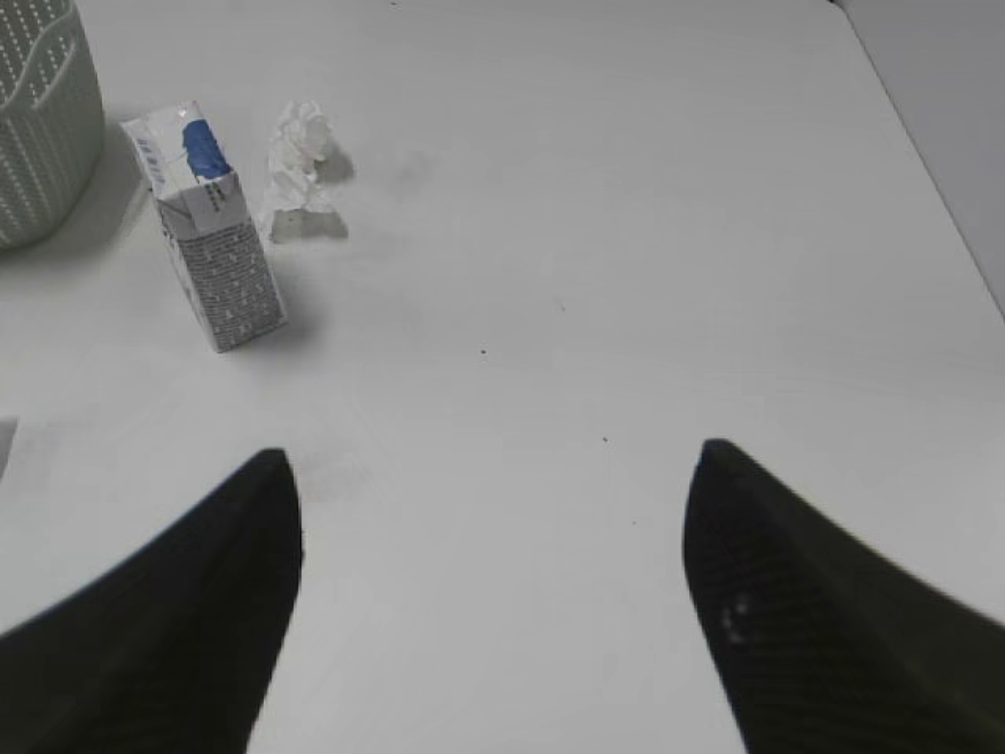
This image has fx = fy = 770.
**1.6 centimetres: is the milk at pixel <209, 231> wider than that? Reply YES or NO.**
YES.

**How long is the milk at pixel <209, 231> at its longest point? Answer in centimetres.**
Around 11.8 centimetres.

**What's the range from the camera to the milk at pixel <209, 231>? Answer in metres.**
Around 0.343 metres.

